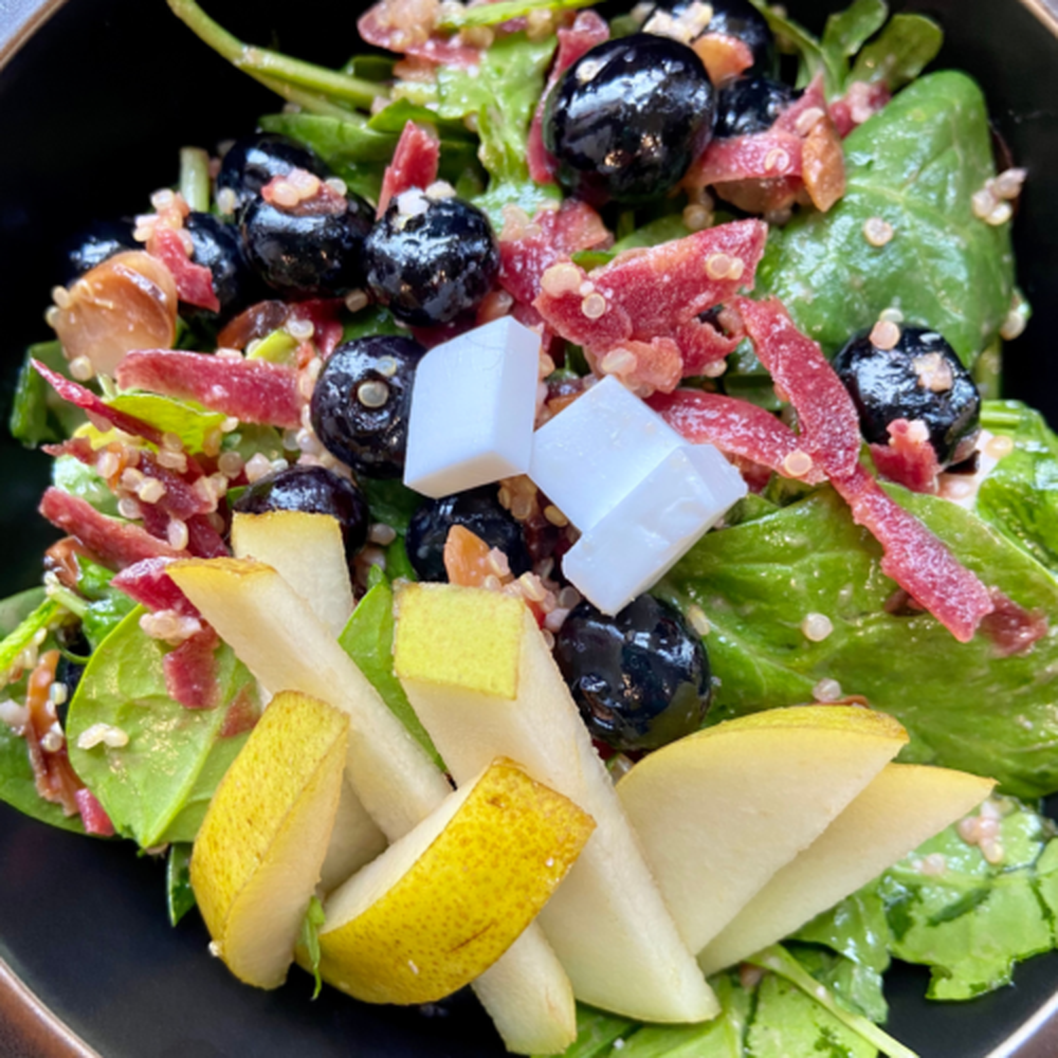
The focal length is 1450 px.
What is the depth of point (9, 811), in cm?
15.5
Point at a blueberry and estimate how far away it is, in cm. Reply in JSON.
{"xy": [629, 119], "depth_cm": 15.3}
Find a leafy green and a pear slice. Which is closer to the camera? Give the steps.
Leafy green: pixel (923, 219), depth ≈ 16.5 cm
Pear slice: pixel (546, 733), depth ≈ 13.5 cm
Compare the depths: 13.5 < 16.5
Closer to the camera: pear slice
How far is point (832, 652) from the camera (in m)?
0.153
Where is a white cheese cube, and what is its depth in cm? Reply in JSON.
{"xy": [472, 409], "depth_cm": 14.6}
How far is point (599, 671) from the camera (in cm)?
14.6
